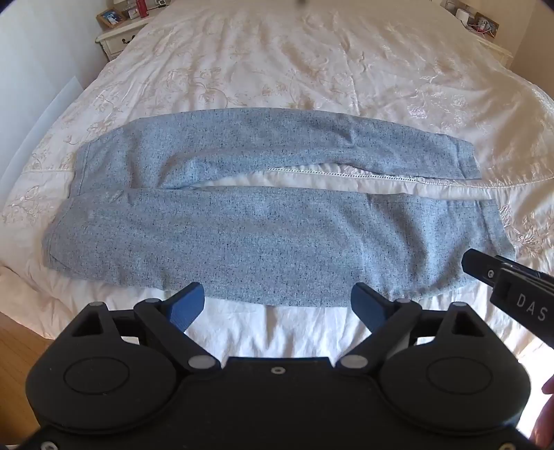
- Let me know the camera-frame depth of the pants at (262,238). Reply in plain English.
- The scene depth at the pants at (262,238) is 36.3 cm.
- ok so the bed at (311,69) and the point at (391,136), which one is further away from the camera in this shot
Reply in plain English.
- Of the two, the bed at (311,69) and the point at (391,136), the farther is the bed at (311,69).
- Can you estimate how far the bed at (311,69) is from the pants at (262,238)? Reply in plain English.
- The straight-line distance between the pants at (262,238) and the bed at (311,69) is 46.7 cm.
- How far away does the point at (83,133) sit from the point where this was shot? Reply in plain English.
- The depth of the point at (83,133) is 49.7 cm.
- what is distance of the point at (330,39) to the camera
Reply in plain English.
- The range from the camera to the point at (330,39) is 64.3 cm.
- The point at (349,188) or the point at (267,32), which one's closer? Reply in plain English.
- Of the two, the point at (267,32) and the point at (349,188), the one nearest the camera is the point at (349,188).
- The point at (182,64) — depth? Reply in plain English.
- The point at (182,64) is at a depth of 60.3 cm.
